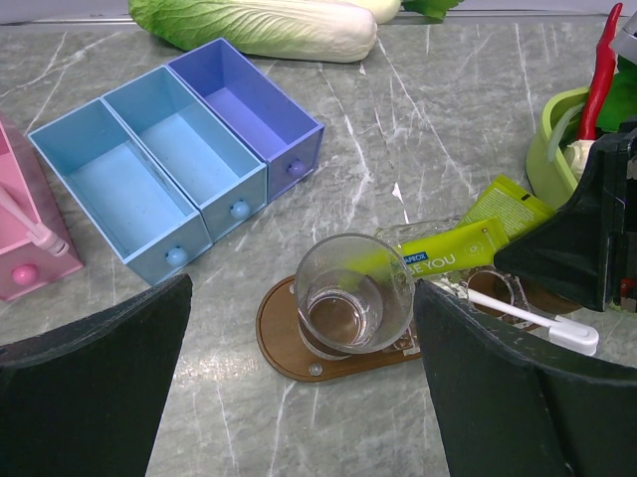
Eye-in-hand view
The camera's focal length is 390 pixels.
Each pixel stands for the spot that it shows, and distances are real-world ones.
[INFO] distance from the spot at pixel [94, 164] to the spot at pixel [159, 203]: 89mm
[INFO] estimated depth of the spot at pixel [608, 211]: 204mm
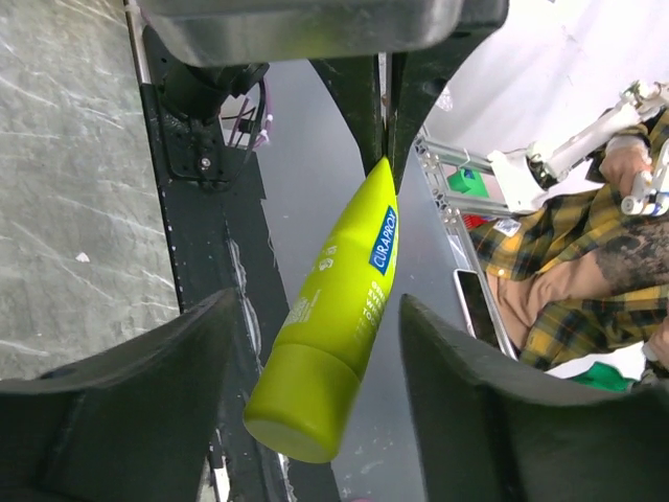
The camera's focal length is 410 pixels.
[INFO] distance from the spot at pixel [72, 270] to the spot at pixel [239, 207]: 180mm
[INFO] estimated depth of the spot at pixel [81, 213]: 351mm
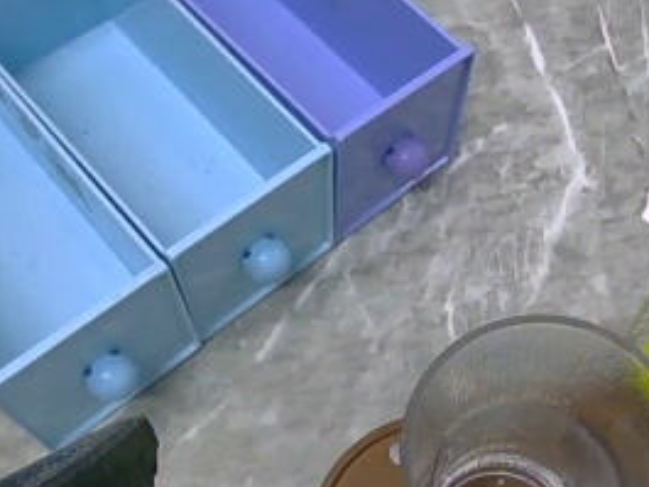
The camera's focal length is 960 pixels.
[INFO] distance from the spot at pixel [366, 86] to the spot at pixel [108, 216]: 157mm
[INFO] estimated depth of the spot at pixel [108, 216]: 378mm
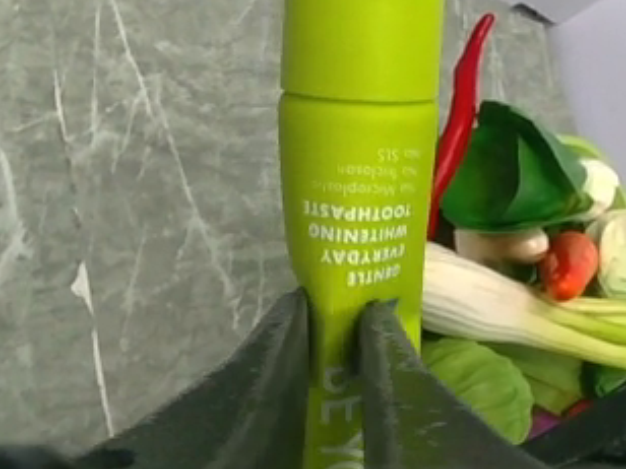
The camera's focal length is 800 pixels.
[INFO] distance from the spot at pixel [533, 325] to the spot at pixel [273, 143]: 218mm
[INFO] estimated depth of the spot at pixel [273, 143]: 561mm
